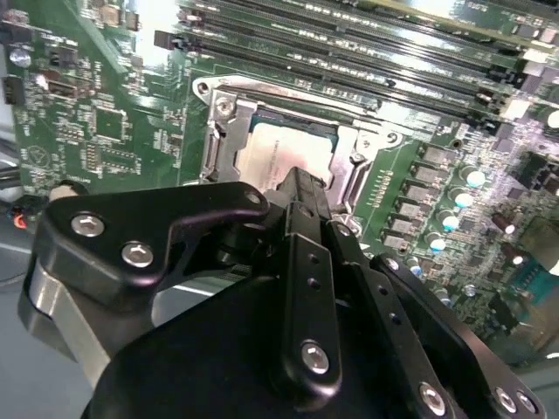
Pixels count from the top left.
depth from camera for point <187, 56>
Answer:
16.0cm
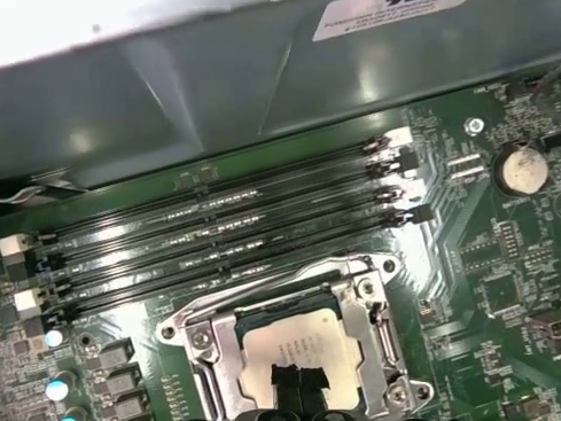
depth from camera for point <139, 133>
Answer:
13.3cm
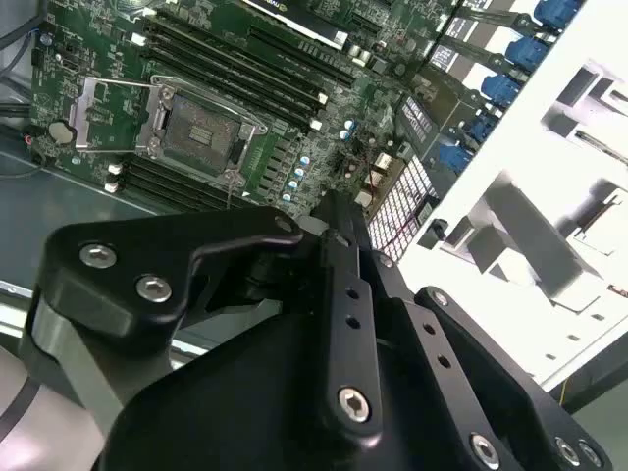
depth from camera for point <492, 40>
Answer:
30.2cm
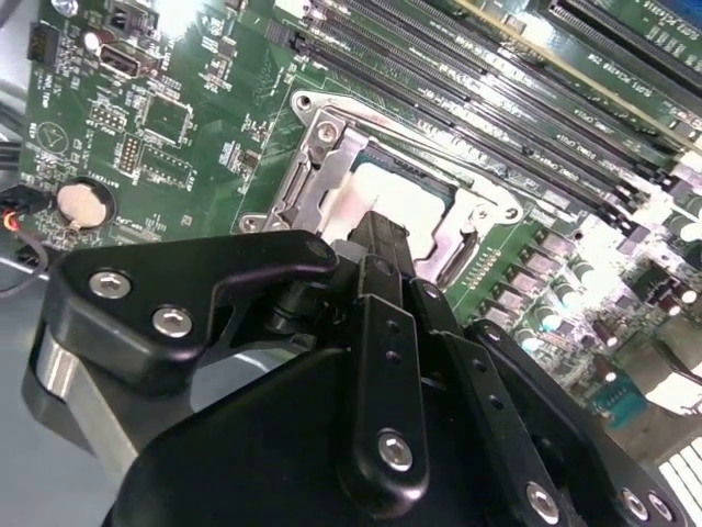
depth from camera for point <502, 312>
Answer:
20.0cm
